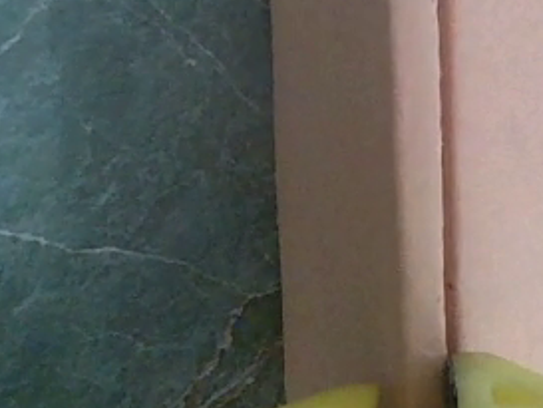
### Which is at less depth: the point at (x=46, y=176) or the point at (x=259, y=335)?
The point at (x=46, y=176)

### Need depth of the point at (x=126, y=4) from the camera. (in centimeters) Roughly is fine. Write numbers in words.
Ten centimetres

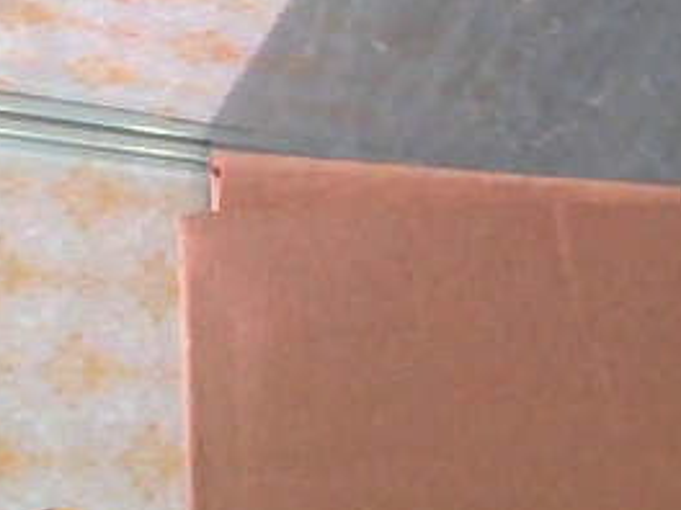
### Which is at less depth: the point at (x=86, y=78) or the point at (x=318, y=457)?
The point at (x=318, y=457)

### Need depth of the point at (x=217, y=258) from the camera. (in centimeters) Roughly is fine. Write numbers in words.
Eight centimetres

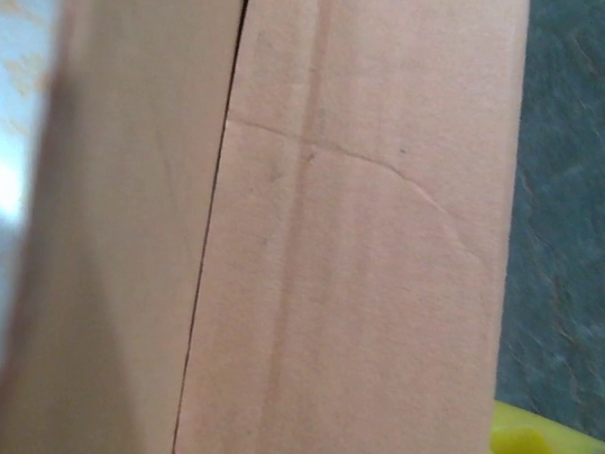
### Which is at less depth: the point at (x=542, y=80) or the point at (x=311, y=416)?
The point at (x=311, y=416)

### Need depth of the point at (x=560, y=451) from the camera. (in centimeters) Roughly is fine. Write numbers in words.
Six centimetres

